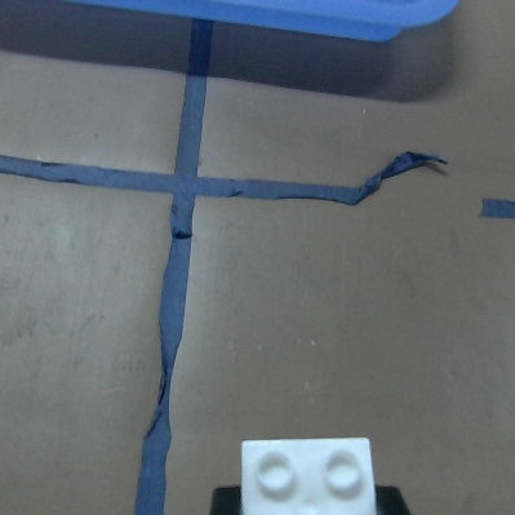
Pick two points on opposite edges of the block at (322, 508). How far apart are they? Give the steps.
True span ~ 3.0 cm
Opposite edges: (243, 510), (375, 508)
Span in pixels = sqrt((375 - 243)**2 + (510 - 508)**2) = 132 px
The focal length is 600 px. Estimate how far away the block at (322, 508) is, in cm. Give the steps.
Distance = focal length * true span / span in pixels = 600 * 3.0 / 132 = 13.6 cm
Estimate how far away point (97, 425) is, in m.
0.219
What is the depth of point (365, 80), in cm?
30.1
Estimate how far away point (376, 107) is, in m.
0.295
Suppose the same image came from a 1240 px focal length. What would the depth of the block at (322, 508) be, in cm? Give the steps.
Distance = focal length * true span / span in pixels = 1240 * 3.0 / 132 = 28.2 cm
